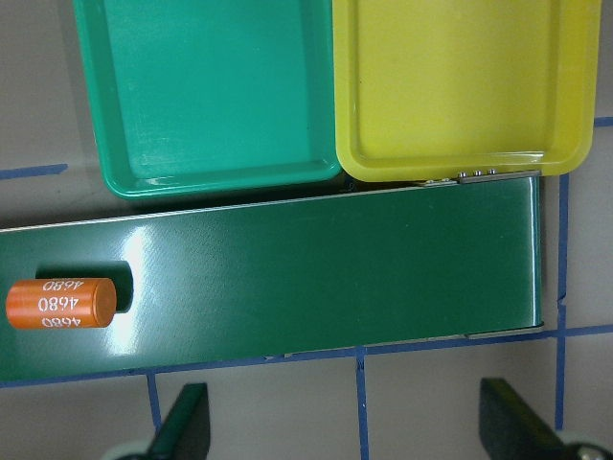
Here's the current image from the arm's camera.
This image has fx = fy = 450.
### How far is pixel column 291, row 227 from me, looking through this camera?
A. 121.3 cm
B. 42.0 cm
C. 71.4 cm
B

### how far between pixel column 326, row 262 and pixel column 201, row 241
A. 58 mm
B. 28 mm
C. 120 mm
C

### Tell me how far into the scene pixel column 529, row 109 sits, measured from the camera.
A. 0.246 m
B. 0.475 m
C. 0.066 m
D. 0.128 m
B

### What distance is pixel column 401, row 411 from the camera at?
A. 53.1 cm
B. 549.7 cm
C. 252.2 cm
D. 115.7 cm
A

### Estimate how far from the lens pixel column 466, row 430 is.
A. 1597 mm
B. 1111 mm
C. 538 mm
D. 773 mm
C

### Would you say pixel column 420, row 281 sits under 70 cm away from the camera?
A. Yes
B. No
A

